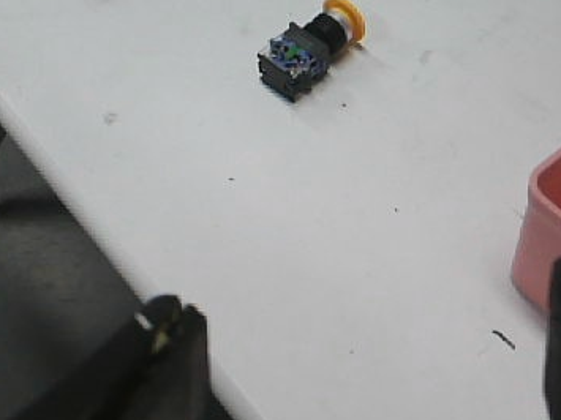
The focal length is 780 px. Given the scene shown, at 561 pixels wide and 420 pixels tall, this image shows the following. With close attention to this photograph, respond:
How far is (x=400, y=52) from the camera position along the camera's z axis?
55.6 cm

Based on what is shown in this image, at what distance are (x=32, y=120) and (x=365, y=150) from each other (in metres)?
0.219

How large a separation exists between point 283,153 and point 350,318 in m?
0.121

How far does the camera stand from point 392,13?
1.893 feet

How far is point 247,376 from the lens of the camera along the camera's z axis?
43.6 cm

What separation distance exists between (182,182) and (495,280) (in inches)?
7.98

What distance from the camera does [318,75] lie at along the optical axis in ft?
1.753

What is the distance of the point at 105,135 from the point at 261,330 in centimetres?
17.1

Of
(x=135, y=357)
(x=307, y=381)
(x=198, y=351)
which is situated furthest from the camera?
(x=307, y=381)

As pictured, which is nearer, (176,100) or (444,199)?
(444,199)

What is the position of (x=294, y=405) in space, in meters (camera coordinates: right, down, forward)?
(0.008, 0.103, 0.428)

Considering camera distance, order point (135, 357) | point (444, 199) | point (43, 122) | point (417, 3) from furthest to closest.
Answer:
point (417, 3) → point (43, 122) → point (444, 199) → point (135, 357)

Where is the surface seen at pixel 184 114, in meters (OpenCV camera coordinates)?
(-0.065, -0.065, 0.529)

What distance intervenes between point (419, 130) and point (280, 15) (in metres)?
0.144

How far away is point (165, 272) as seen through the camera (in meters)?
0.470

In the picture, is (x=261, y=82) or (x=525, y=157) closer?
(x=525, y=157)

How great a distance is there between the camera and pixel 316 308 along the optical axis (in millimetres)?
455

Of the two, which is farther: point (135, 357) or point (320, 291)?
point (320, 291)

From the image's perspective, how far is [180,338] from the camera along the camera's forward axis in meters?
0.106

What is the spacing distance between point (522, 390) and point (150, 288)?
21.6 cm

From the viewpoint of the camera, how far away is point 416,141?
515mm

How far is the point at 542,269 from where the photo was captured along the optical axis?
41.2 centimetres

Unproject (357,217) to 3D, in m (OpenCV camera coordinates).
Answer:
(0.048, 0.005, 0.486)
